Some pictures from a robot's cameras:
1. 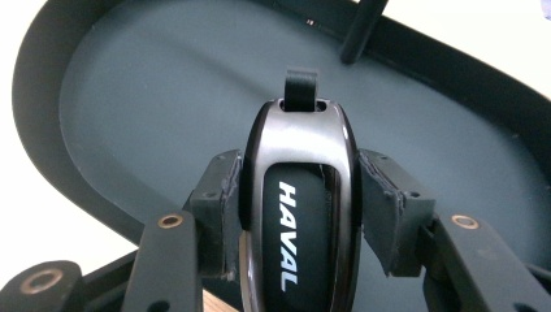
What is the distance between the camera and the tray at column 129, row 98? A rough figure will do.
Its depth is about 17 cm.
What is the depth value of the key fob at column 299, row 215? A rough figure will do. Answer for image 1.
Roughly 8 cm from the viewpoint.
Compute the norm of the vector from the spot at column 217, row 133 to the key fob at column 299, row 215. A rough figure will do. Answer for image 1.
Close to 9 cm.
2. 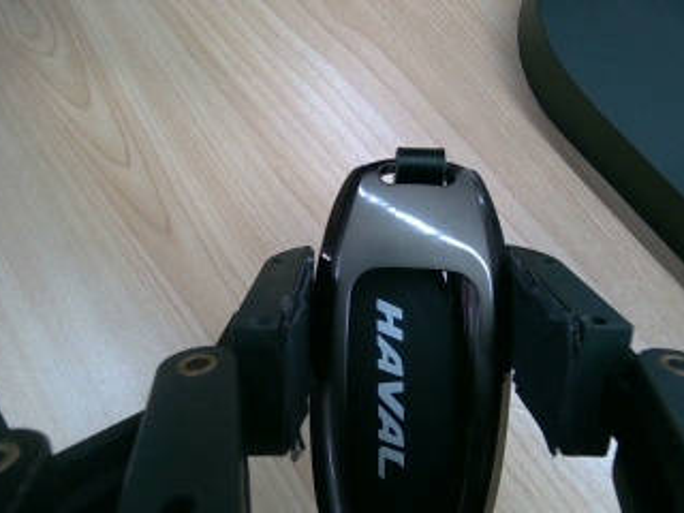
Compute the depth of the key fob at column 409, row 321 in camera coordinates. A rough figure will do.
Somewhere near 8 cm.
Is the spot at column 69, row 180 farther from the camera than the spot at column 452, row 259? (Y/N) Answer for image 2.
Y
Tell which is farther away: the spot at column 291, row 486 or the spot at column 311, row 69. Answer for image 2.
The spot at column 311, row 69 is deeper.
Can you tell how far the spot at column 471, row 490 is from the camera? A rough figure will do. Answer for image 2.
About 8 cm from the camera.
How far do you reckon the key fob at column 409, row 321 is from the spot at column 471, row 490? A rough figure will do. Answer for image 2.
approx 3 cm
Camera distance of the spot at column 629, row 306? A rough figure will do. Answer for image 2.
That's 18 cm.
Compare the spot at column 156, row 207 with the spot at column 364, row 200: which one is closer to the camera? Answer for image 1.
The spot at column 364, row 200 is the nearer one.
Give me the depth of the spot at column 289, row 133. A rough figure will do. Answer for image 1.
Close to 9 cm.
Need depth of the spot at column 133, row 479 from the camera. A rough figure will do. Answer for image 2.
It's roughly 5 cm from the lens.
